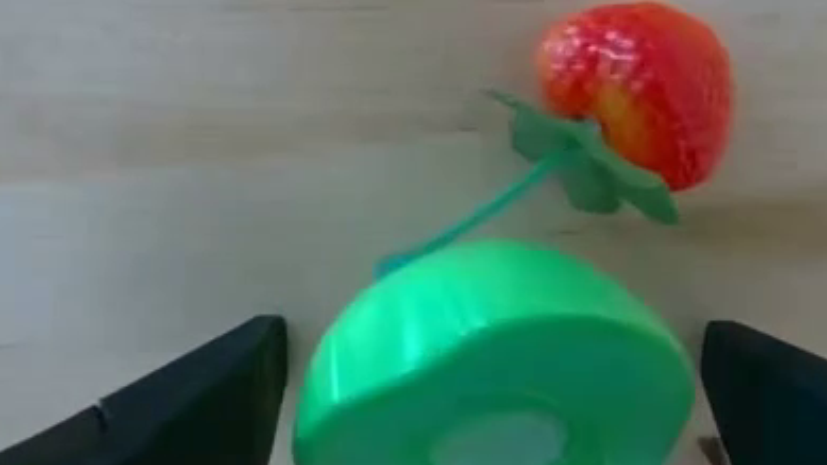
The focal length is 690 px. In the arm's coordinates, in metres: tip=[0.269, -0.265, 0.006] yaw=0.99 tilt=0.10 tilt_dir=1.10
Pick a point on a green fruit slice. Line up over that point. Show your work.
Green fruit slice: pixel (492, 389)
Where the gripper would land: (491, 351)
Offset right in the image ≈ -0.004 m
Offset up in the image ≈ 0.007 m, ignoring height (the point only appears below the landing spot because of the viewpoint)
Image right, in the arm's axes = (cos(yaw), sin(yaw)) = (cos(0.99), sin(0.99)) = (0.549, 0.836)
Image up, in the arm's axes = (-sin(yaw), cos(yaw)) = (-0.836, 0.549)
Move = offset right × image right + offset up × image up = -0.004 × (0.549, 0.836) + 0.007 × (-0.836, 0.549) = (-0.008, 0.000) m
Goal = tip + move = (0.269, -0.265) + (-0.008, 0.000) = (0.261, -0.265) m
Length of the move = √((-0.008)² + 0.000²) = 0.008 m
Lined up already (within 0.02 m)? 0.008 < 0.02, so yes
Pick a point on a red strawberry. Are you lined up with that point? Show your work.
Red strawberry: pixel (640, 85)
Where the gripper would land: (491, 351)
Offset right in the image ≈ 0.018 m
Offset up in the image ≈ 0.043 m
Image right, in the arm's axes = (cos(yaw), sin(yaw)) = (cos(0.99), sin(0.99)) = (0.549, 0.836)
Image up, in the arm's axes = (-sin(yaw), cos(yaw)) = (-0.836, 0.549)
Move = offset right × image right + offset up × image up = 0.018 × (0.549, 0.836) + 0.043 × (-0.836, 0.549) = (-0.026, 0.039) m
Goal = tip + move = (0.269, -0.265) + (-0.026, 0.039) = (0.243, -0.226) m
Length of the move = √((-0.026)² + 0.039²) = 0.047 m
Lined up (within 0.02 m)? 0.047 ≥ 0.02, so no
